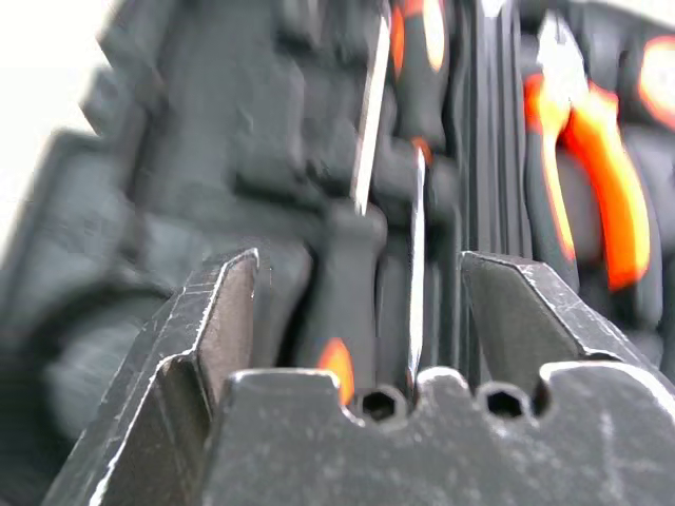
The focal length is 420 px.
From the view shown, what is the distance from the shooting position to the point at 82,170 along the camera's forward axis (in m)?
0.125

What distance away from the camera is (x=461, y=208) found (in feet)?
0.498

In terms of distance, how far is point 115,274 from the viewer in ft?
0.390

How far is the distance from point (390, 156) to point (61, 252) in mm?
110

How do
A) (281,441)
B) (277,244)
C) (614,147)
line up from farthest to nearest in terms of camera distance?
(614,147) > (277,244) > (281,441)

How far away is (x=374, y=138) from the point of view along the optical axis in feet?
0.505

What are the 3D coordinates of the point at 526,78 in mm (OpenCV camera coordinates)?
(86, -76, 182)

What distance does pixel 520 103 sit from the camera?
17.0cm

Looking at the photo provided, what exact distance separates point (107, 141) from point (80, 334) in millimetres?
59

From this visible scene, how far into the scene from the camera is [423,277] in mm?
142

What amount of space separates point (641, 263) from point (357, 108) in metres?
0.120

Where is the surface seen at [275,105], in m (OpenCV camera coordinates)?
(-0.020, -0.052, 0.149)

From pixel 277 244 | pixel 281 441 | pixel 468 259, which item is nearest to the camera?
pixel 281 441

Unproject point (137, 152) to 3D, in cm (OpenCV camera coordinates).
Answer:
(-6.3, -3.2, 13.5)

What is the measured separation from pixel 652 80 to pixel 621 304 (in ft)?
0.389

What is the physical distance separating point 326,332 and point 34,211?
9.1 centimetres

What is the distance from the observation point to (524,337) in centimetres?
7.4

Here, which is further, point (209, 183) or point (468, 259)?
point (209, 183)

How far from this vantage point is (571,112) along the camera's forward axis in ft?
0.590

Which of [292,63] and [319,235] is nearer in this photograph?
[319,235]

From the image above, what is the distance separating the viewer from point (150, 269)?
0.409ft

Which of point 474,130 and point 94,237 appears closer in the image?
point 94,237

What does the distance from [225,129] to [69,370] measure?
0.097m
